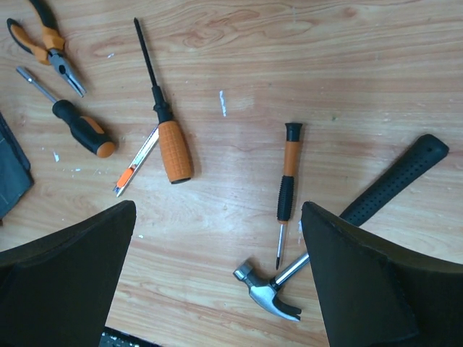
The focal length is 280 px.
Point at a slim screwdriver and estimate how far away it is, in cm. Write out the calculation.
Position in the image: (287, 181)
Edge pixels: (281, 254), (293, 122)
Size in pixels = √((293 − 281)² + (254 − 122)²) = 133 px
Actual size ≈ 12.9 cm
Distance = focal length × actual size ÷ size in pixels = 280 × 12.9 ÷ 133 = 27.2 cm
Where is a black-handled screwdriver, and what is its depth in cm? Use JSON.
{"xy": [83, 130], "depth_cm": 31.8}
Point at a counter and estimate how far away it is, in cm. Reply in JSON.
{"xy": [325, 72], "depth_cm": 24.6}
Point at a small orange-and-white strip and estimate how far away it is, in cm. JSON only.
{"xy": [136, 168], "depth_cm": 32.8}
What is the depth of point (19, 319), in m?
0.069
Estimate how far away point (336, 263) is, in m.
0.103
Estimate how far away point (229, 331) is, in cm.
30.8
